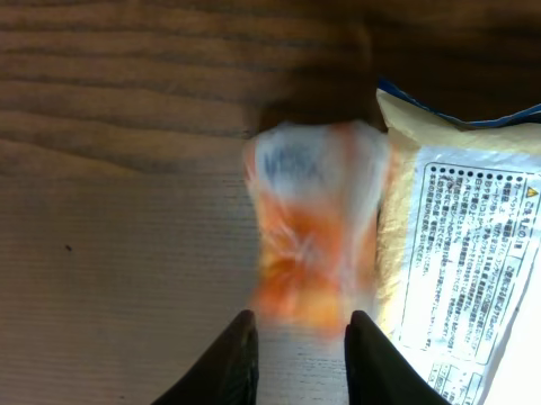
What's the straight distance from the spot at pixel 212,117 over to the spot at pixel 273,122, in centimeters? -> 2.6
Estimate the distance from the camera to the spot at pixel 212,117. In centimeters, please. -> 15.5
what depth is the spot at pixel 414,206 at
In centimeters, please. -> 12.4
